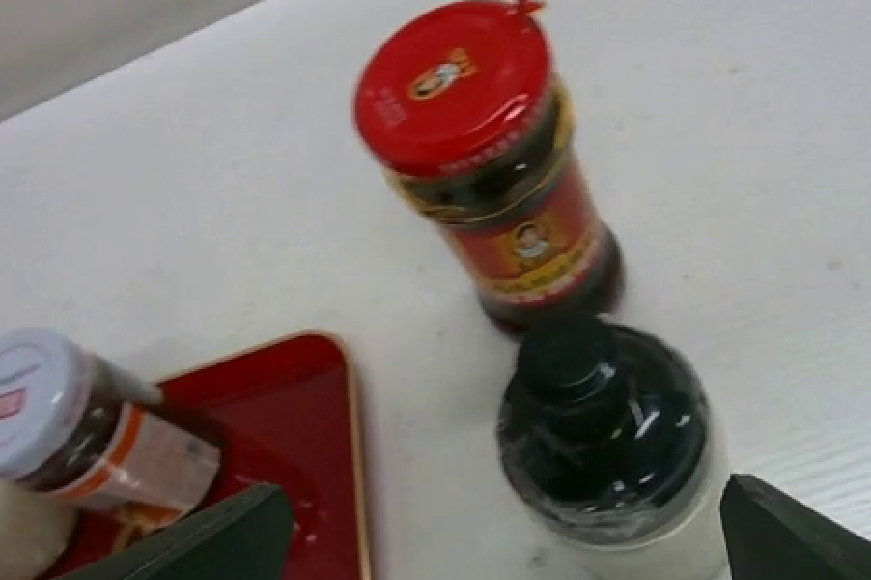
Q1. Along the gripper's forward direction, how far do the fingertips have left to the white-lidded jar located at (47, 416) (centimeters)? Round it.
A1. 10 cm

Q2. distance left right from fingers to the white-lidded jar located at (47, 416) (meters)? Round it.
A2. left by 0.18 m

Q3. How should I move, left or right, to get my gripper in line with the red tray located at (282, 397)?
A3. left

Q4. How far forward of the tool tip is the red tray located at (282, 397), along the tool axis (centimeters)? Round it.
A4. 16 cm

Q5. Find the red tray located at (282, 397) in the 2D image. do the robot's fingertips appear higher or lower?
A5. lower

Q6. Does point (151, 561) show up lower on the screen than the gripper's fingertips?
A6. yes

